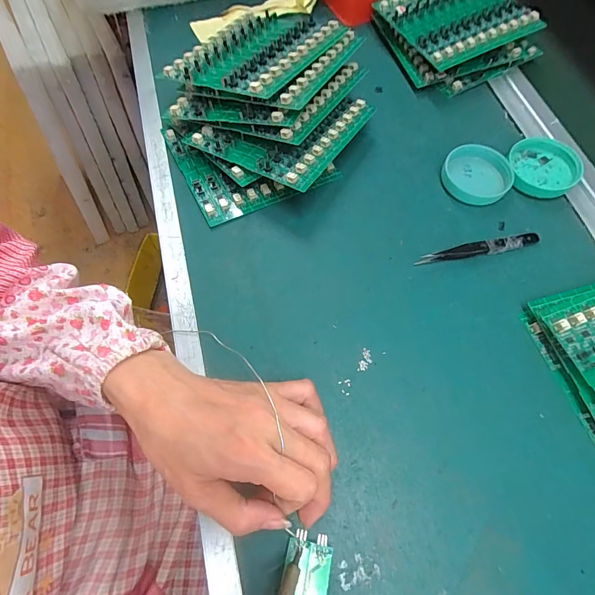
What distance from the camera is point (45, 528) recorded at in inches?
9.78

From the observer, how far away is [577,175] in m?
0.346

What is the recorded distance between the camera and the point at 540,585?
221mm

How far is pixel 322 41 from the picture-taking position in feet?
1.132

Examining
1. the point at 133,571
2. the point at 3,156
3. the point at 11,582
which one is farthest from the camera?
the point at 3,156

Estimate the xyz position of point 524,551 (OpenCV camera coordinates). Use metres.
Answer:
(0.148, 0.166, 0.229)

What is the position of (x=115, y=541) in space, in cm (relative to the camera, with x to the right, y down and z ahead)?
(-16.3, 21.9, 31.4)

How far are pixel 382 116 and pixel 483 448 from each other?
0.340 meters

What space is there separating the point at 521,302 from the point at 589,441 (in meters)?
0.114

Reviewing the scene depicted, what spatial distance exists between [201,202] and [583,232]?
1.178 feet

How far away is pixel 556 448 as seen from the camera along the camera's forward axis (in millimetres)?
258

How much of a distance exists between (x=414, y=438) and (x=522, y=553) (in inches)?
3.69

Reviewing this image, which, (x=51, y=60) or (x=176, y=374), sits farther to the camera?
(x=51, y=60)

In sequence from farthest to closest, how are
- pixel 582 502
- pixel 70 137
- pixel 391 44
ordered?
pixel 70 137
pixel 391 44
pixel 582 502

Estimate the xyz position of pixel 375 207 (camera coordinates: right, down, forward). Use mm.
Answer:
(75, -85, 348)

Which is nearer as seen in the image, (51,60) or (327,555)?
(327,555)

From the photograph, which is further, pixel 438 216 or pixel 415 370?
pixel 438 216

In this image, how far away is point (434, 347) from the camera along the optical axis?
29.0cm

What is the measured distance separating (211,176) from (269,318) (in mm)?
155

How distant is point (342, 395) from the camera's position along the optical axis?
0.270 m

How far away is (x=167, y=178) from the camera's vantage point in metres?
0.354

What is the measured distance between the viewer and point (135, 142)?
92.9 cm

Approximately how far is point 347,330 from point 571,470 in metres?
0.187
